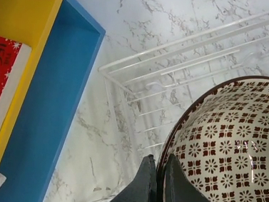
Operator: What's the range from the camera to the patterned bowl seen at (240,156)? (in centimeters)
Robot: The depth is 18.6 centimeters.
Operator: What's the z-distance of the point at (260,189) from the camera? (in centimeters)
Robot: It's 18.0 centimeters away.
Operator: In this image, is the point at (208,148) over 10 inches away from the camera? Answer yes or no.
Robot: no
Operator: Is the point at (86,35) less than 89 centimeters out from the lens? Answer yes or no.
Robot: yes
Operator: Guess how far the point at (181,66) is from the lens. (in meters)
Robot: 0.485 meters or so.
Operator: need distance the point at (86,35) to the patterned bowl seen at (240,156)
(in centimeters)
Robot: It's about 43.2 centimeters.
